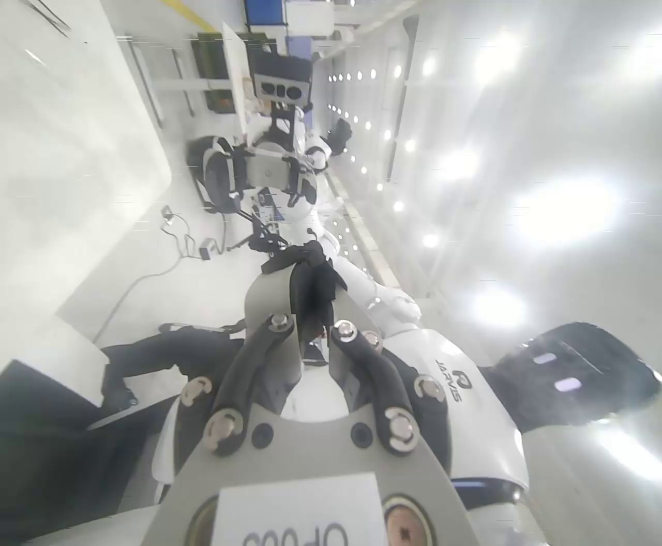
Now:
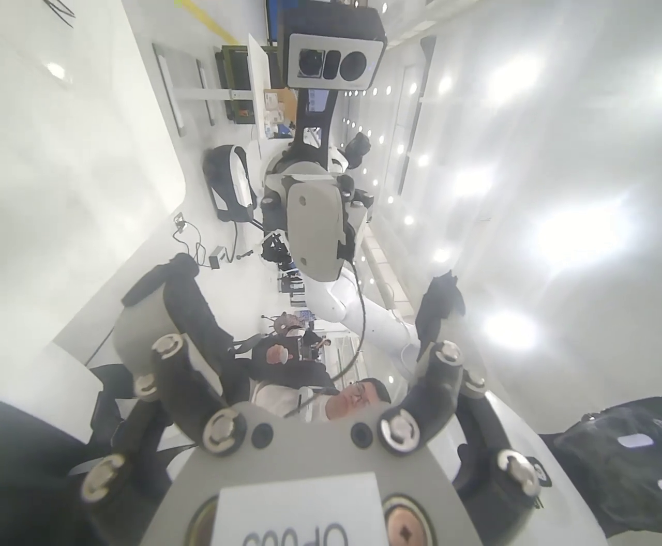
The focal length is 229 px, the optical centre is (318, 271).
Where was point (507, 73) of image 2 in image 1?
[488, 53]
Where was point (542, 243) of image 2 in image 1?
[524, 222]
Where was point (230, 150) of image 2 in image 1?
[212, 141]
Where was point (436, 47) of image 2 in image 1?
[419, 27]
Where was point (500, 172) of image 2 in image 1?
[484, 154]
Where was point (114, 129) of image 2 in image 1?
[103, 121]
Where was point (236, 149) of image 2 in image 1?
[218, 140]
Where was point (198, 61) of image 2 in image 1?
[174, 51]
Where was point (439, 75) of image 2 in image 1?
[423, 57]
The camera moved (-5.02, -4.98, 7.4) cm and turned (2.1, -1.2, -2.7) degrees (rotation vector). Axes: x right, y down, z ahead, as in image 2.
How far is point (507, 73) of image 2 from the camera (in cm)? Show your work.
Same point in image 1: (488, 53)
Lens distortion: small
With the camera's turn undone = (488, 53) rotated by (-2.1, 1.2, 2.7) degrees = (500, 73)
Disparity in x = 500 - 507 = -7 px, too small to triangulate
Depth ≈ 335.7 cm
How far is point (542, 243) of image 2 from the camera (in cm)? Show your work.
Same point in image 1: (524, 222)
Lens distortion: small
With the camera's turn undone = (524, 222) rotated by (-2.1, 1.2, 2.7) degrees = (533, 240)
Disparity in x = 533 - 542 = -9 px, too small to triangulate
Depth ≈ 317.7 cm
